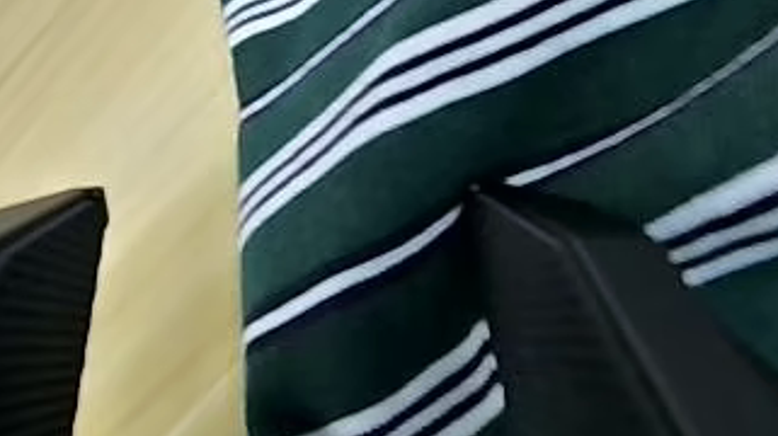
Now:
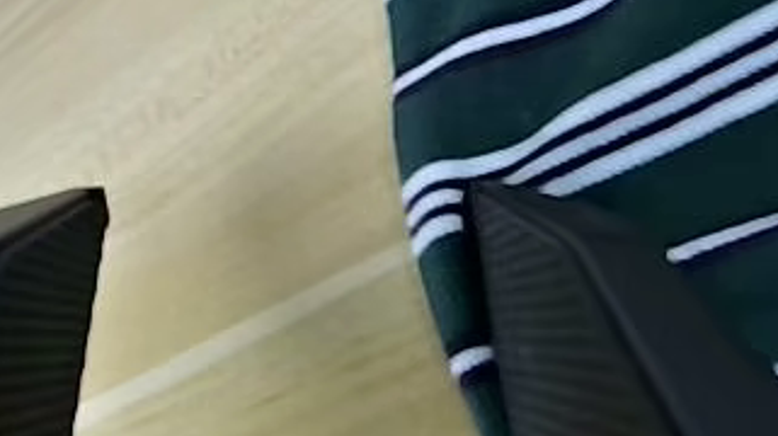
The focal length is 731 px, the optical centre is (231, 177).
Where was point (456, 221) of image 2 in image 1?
on the gripper
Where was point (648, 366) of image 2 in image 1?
on the gripper
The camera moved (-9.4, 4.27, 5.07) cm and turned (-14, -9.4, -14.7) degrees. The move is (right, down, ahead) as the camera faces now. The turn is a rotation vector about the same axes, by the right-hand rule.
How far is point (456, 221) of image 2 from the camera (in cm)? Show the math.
Match in image 1: it moves with the camera, so can't triangulate
Depth ≈ 9.9 cm
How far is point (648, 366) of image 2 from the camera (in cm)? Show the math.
Match in image 1: it moves with the camera, so can't triangulate
Depth ≈ 5.8 cm
